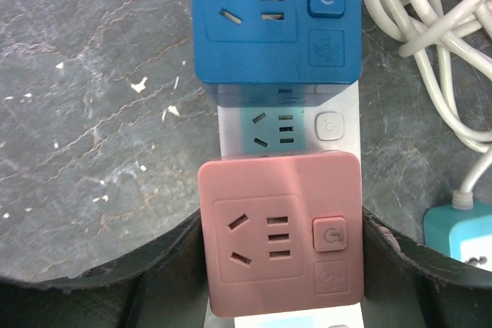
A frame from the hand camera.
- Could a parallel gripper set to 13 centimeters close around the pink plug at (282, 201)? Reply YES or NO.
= YES.
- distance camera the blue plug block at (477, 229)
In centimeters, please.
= 20.1
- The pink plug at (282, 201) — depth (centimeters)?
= 11.1
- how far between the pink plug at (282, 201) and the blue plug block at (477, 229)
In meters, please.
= 0.157
